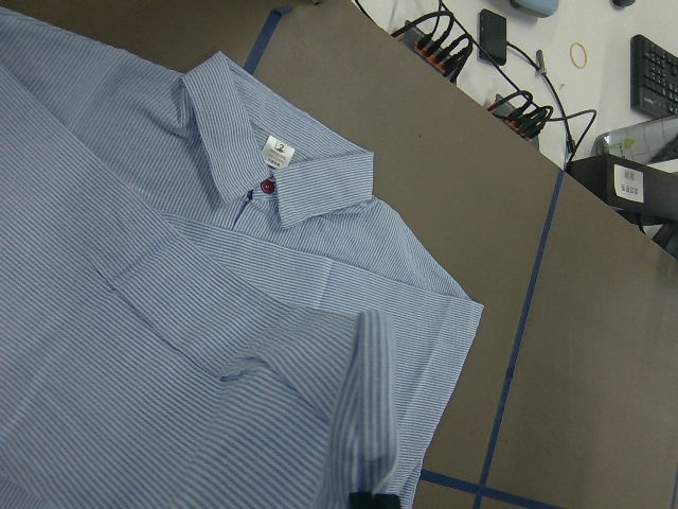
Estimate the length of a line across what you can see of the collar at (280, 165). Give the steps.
Physical span ≈ 15.2 cm
Opposite edges: (192, 106), (343, 207)
Span in the image = sqrt((343 - 192)^2 + (207 - 106)^2) = 182 px
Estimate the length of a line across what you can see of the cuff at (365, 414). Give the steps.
Physical span ≈ 2.2 cm
Opposite edges: (335, 407), (396, 422)
Span in the image = sqrt((396 - 335)^2 + (422 - 407)^2) = 63 px
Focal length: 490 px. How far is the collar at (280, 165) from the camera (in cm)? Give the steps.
Distance = focal length * physical span / span in the image = 490 * 15.2 / 182 = 40.9 cm
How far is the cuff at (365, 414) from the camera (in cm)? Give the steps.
Distance = focal length * physical span / span in the image = 490 * 2.2 / 63 = 17.1 cm
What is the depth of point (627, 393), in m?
0.678
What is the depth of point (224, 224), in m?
0.404
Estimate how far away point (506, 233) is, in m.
0.572
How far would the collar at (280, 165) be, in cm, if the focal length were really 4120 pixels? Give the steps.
Distance = focal length * physical span / span in the image = 4120 * 15.2 / 182 = 344.1 cm
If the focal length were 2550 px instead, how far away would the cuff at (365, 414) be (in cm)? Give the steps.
Distance = focal length * physical span / span in the image = 2550 * 2.2 / 63 = 89.0 cm
